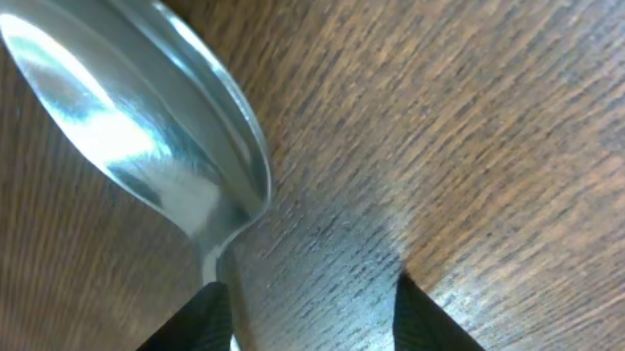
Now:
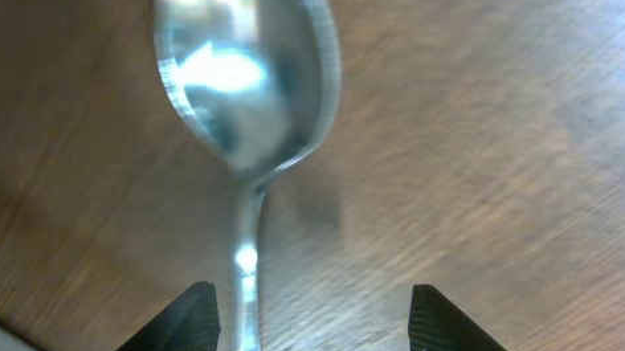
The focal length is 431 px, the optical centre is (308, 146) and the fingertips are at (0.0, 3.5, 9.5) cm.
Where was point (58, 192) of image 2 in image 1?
[29, 259]
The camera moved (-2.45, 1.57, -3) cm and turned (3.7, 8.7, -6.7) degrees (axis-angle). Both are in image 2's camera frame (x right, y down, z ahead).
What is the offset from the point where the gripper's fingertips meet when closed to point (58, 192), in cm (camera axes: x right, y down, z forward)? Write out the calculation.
Match in image 1: (29, 259)
Lens distortion: small
Corrected for the turn = (29, 259) rotated by (-3.7, -8.7, 6.7) degrees = (-97, 263)
Shift in x = -97 - 58 = -155 px
Pixels from centre = -97 - 308 = -405 px
Depth = (focal length * move right - pixels from centre * move ahead) / shift = (431 * (-2.45) - (-405) * (-3)) / (-155) = (-1055.95 - 1215) / (-155) = -2270.95 / (-155) = 14.7 cm
Right of the camera = (x - centre x) * depth / focal length = (58 - 308) * 14.7 / 431 = -8.5 cm
Down from the camera = (y - centre y) * depth / focal length = (192 - 146) * 14.7 / 431 = 1.6 cm
Offset = (right, down, depth) - fingertips = (-8.5, 1.6, 14.7) - (0.0, 3.5, 9.5) = (-8.5, -1.9, 5.2) cm
Between the fingers? no
